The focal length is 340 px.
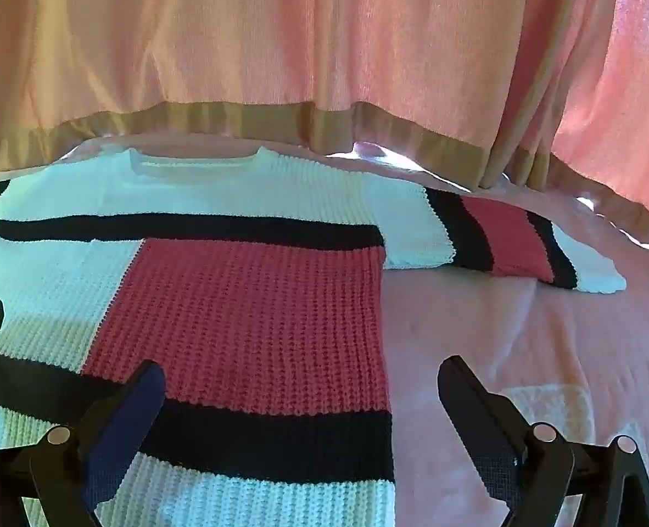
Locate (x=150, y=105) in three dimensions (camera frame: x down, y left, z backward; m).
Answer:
(-0.246, 0.264, -0.434)

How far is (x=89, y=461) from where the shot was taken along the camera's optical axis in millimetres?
53

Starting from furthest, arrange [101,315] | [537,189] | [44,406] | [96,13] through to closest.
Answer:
[537,189] > [96,13] > [101,315] > [44,406]

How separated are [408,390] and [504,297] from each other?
0.16 meters

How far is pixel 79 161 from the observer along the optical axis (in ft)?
1.43

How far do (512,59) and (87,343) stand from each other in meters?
0.56

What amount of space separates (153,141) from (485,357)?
0.54 metres

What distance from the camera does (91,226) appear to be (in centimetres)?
31.2

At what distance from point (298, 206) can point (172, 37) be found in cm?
30.7

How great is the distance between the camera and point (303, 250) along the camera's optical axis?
1.059 ft

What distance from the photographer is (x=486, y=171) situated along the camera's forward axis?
1.540ft

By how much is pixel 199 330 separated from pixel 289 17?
16.04 inches

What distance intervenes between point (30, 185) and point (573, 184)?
92.8cm

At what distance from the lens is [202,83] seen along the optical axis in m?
0.42

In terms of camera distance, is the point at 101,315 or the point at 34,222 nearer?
the point at 101,315

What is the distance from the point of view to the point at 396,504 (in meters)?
0.17

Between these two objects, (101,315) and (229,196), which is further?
(229,196)

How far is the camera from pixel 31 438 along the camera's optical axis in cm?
14.1

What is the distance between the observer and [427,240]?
35.4 centimetres

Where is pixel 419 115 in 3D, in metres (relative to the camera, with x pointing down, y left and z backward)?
(-0.208, -0.137, -0.436)

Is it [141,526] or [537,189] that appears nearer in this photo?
[141,526]

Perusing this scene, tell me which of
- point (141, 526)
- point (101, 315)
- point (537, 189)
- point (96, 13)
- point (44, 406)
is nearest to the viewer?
point (141, 526)

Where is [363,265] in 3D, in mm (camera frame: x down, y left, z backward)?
(2, -35, -308)
